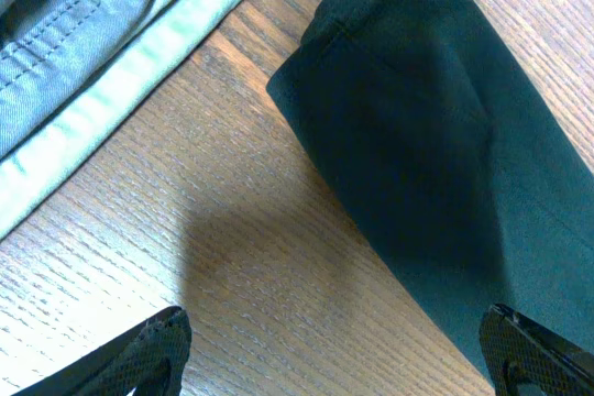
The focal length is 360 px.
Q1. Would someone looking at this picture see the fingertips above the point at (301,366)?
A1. Yes.

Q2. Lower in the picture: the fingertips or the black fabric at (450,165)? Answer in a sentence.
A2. In the picture, the fingertips appear lower than the black fabric at (450,165).

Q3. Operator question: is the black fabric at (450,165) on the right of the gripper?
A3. yes

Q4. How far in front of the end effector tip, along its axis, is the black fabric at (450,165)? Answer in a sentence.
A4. The along-axis distance from the fingertips to the black fabric at (450,165) works out to 93 mm.

